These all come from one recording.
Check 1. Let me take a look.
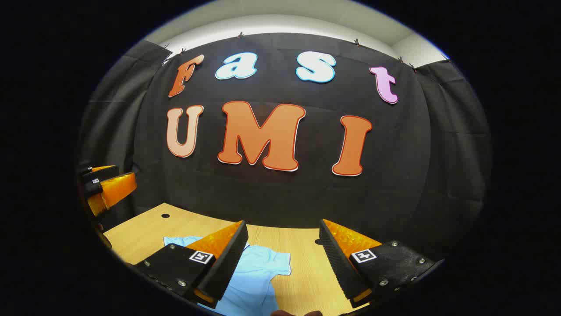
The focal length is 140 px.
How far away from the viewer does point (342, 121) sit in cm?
54.0 centimetres
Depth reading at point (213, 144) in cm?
57.4 centimetres
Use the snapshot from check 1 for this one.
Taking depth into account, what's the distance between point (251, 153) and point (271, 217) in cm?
35.8 centimetres
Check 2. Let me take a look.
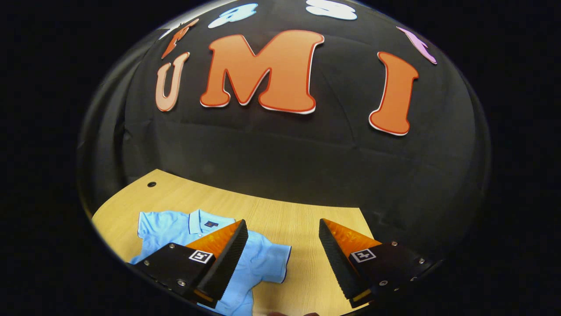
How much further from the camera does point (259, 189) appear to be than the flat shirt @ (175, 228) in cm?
23.0 centimetres
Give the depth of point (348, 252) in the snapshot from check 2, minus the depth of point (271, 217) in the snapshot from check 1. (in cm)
-55.8 centimetres
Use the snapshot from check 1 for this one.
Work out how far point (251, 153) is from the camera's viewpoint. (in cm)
56.5 centimetres
